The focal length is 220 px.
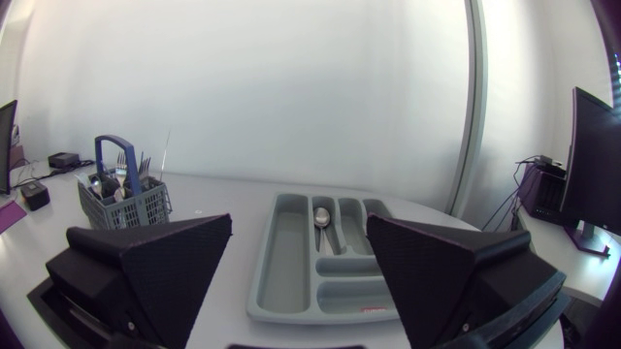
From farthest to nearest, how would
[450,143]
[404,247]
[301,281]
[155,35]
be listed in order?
[450,143] → [155,35] → [301,281] → [404,247]

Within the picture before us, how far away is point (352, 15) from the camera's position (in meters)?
0.654

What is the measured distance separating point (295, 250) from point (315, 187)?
0.382m

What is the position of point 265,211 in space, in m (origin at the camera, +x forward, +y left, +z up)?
(0.570, 0.096, -0.128)

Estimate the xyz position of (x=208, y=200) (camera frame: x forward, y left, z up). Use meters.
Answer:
(0.591, 0.270, -0.106)

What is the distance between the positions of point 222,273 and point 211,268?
304mm

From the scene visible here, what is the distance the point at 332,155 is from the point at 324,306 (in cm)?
57.2

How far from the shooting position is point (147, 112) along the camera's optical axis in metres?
0.715

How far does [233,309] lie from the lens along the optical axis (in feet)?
0.836

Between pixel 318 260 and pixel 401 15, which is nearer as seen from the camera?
pixel 318 260

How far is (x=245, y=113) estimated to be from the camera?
738 millimetres

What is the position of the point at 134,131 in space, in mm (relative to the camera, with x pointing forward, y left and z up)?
(730, 706, 136)

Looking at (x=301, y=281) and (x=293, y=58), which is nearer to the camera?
(x=301, y=281)

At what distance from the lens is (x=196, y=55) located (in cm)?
67.4

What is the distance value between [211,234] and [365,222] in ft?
1.498

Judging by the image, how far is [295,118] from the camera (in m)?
0.748

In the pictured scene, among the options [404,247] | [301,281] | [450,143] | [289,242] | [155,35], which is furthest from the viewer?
[450,143]

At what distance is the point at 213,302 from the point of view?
259 mm

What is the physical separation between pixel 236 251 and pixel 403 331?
1.076 feet

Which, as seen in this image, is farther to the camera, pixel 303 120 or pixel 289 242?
pixel 303 120

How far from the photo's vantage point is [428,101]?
2.427ft

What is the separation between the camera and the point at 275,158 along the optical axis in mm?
780

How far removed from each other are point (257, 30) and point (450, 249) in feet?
2.661
